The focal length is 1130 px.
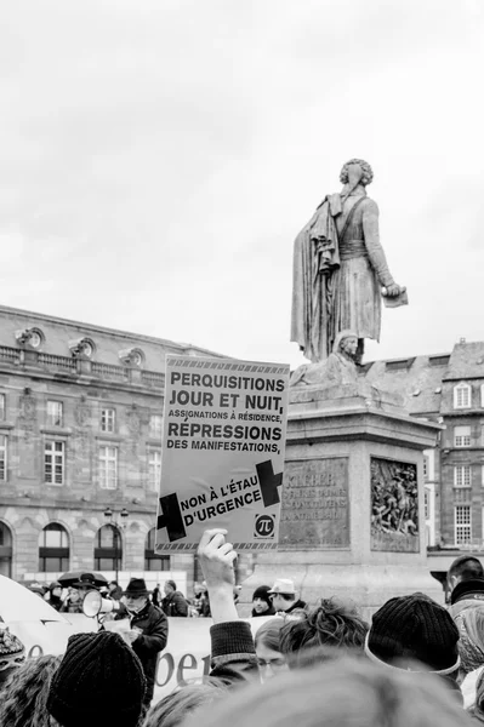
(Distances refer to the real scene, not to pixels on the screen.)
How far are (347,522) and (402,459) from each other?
3.73 feet

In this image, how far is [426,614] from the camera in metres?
3.33

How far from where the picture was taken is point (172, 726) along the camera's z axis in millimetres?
2043

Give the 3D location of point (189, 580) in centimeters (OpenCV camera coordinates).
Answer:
(-276, 1152, 5981)

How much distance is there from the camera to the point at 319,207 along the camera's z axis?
1254 cm

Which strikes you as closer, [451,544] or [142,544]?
[142,544]

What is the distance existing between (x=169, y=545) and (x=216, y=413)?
2.72 feet

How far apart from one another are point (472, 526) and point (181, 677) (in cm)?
6897

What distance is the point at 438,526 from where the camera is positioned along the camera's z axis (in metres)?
77.3

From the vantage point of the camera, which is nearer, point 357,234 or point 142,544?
point 357,234

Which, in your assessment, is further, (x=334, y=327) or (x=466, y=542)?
(x=466, y=542)

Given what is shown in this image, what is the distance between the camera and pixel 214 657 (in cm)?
380

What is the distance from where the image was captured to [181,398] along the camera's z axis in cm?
597

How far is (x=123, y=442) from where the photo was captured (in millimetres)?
60281

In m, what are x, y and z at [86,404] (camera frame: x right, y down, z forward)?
(-8.10, 2.12, 58.97)

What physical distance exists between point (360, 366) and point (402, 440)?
1.13 metres

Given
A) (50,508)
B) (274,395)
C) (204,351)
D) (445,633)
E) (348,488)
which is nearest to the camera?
(445,633)

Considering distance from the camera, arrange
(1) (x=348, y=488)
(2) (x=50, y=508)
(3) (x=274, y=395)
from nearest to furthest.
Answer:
1. (3) (x=274, y=395)
2. (1) (x=348, y=488)
3. (2) (x=50, y=508)

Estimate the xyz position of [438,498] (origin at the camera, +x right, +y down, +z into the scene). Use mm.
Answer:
(13455, 9261, 77438)

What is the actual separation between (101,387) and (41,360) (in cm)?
365

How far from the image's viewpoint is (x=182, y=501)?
18.6 ft

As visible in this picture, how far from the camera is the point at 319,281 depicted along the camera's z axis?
12492mm

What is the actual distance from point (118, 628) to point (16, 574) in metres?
46.2
